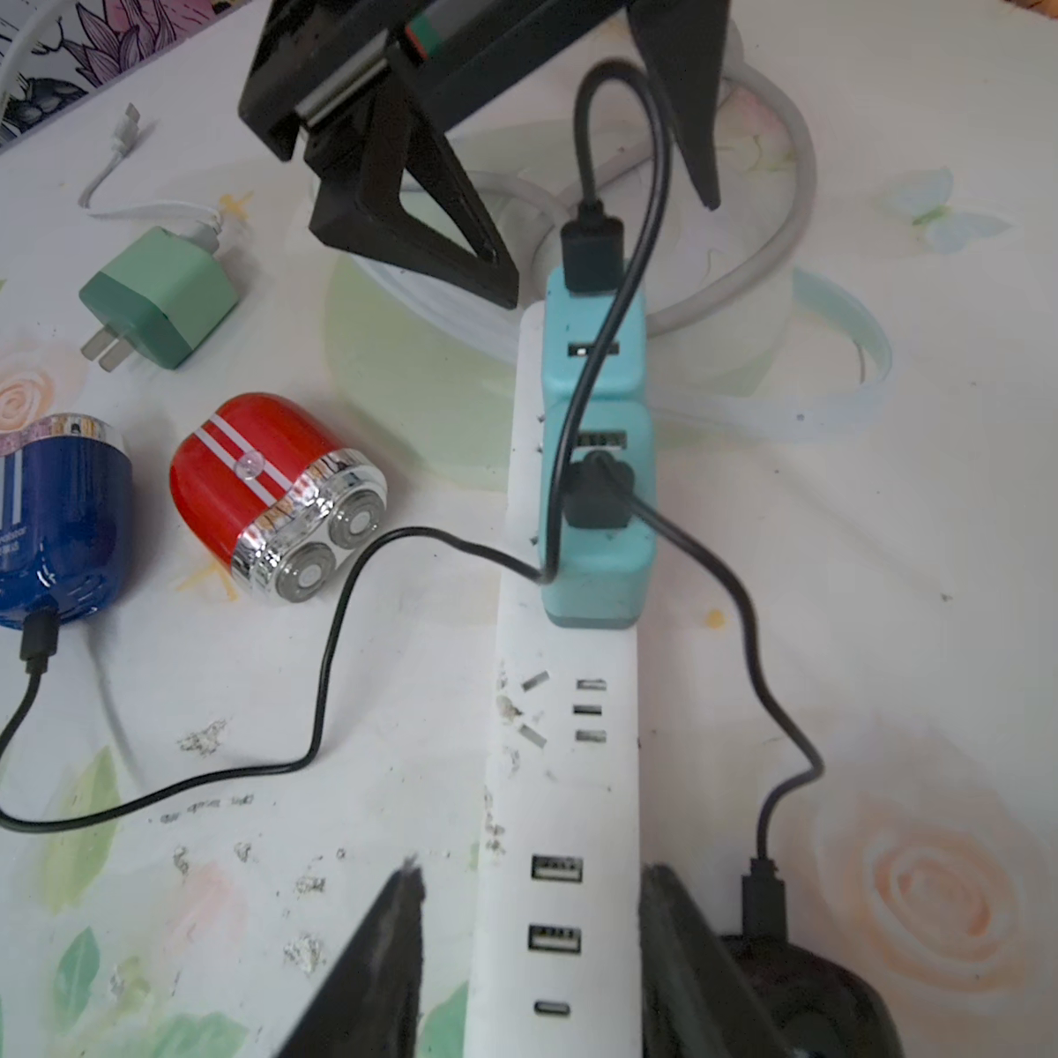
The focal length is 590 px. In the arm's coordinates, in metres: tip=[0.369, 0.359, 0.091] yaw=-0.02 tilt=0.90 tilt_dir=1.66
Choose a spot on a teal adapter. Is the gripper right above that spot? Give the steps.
Teal adapter: pixel (625, 373)
Spot straight below the gripper: (563, 876)
Gap right in the image: about 0.021 m
Gap up in the image: about 0.101 m
Image right, in the arm's axes = (cos(yaw), sin(yaw)) = (cos(-0.02), sin(-0.02)) = (1.000, -0.020)
Image up, in the arm's axes = (-sin(yaw), cos(yaw)) = (0.020, 1.000)
Move = gap right * image right + gap up * image up = 0.021 * (1.000, -0.020) + 0.101 * (0.020, 1.000) = (0.023, 0.101) m
Target = tip + move = (0.369, 0.359) + (0.023, 0.101) = (0.392, 0.460) m
Distance to move = sqrt(0.023^2 + 0.101^2) = 0.104 m
Lined up (within 0.02 m)? 0.104 >= 0.02, so no
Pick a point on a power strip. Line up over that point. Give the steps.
Power strip: pixel (568, 778)
Spot straight below the gripper: (563, 876)
Gap right in the image: about 0.002 m
Gap up in the image: about 0.021 m
Image right, in the arm's axes = (cos(yaw), sin(yaw)) = (cos(-0.02), sin(-0.02)) = (1.000, -0.020)
Image up, in the arm's axes = (-sin(yaw), cos(yaw)) = (0.020, 1.000)
Move = gap right * image right + gap up * image up = 0.002 * (1.000, -0.020) + 0.021 * (0.020, 1.000) = (0.002, 0.021) m
Target = tip + move = (0.369, 0.359) + (0.002, 0.021) = (0.371, 0.380) m
Distance to move = sqrt(0.002^2 + 0.021^2) = 0.021 m
Already lined up (within 0.02 m)? 0.021 >= 0.02, so no
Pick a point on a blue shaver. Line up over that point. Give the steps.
Blue shaver: pixel (43, 523)
Spot straight below the gripper: (563, 876)
Gap right in the image: about -0.172 m
Gap up in the image: about 0.097 m
Image right, in the arm's axes = (cos(yaw), sin(yaw)) = (cos(-0.02), sin(-0.02)) = (1.000, -0.020)
Image up, in the arm's axes = (-sin(yaw), cos(yaw)) = (0.020, 1.000)
Move = gap right * image right + gap up * image up = -0.172 * (1.000, -0.020) + 0.097 * (0.020, 1.000) = (-0.170, 0.100) m
Target = tip + move = (0.369, 0.359) + (-0.170, 0.100) = (0.199, 0.459) m
Distance to move = sqrt((-0.170)^2 + 0.100^2) = 0.197 m
Already lined up (within 0.02 m)? 0.197 >= 0.02, so no
